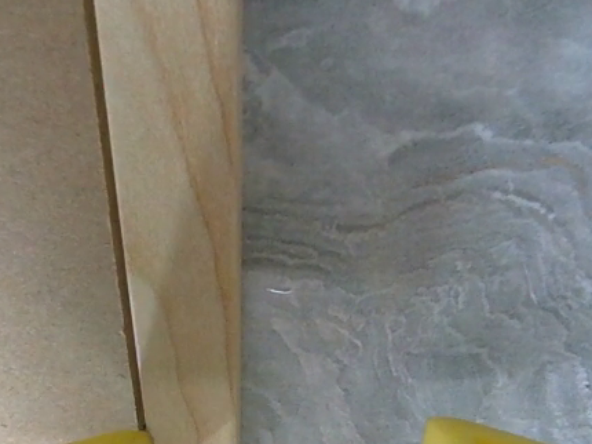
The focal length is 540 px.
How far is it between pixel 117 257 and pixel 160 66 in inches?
1.23

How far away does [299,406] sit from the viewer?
0.107 m

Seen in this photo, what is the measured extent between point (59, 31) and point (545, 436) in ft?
0.386

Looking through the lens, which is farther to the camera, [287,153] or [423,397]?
[423,397]

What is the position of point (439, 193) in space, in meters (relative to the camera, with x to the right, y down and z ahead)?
(0.023, -0.004, 0.086)

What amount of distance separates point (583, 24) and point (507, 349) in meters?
0.058

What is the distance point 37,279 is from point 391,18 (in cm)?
6.7

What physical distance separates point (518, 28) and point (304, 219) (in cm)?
4.1

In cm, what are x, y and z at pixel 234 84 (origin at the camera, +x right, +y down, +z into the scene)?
(-0.8, -1.8, 7.0)

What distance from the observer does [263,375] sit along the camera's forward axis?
0.339 feet

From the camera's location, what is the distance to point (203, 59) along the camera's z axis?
0.224 ft

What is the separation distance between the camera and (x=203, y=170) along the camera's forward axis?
0.245 ft

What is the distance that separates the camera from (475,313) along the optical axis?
9.7cm

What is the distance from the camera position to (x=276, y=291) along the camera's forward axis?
9.4 cm

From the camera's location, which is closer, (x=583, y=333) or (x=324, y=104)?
(x=324, y=104)

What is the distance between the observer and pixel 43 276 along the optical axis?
3.34 inches

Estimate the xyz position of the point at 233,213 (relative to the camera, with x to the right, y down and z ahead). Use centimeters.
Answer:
(-0.9, -0.1, 7.8)

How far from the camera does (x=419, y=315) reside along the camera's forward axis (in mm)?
97

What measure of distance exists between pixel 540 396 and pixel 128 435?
80 millimetres

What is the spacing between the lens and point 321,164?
8.3 centimetres
